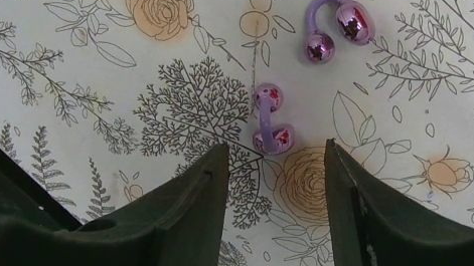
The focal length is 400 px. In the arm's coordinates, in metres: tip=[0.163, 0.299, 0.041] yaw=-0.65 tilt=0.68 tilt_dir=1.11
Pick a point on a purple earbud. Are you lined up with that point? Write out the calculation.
Purple earbud: at (354, 21)
Where the gripper would land, going straight down: (285, 135)
Offset right in the image ~ 0.027 m
Offset up in the image ~ 0.048 m
Image right, in the arm's axes = (cos(yaw), sin(yaw)) = (cos(-0.65), sin(-0.65)) = (0.796, -0.605)
Image up, in the arm's axes = (-sin(yaw), cos(yaw)) = (0.605, 0.796)
Move = offset right * image right + offset up * image up = 0.027 * (0.796, -0.605) + 0.048 * (0.605, 0.796) = (0.051, 0.022) m
New position = tip + move = (0.163, 0.299) + (0.051, 0.022) = (0.214, 0.321) m
Length of the move = sqrt(0.051**2 + 0.022**2) = 0.056 m
Lined up (within 0.02 m)? 0.056 >= 0.02, so no
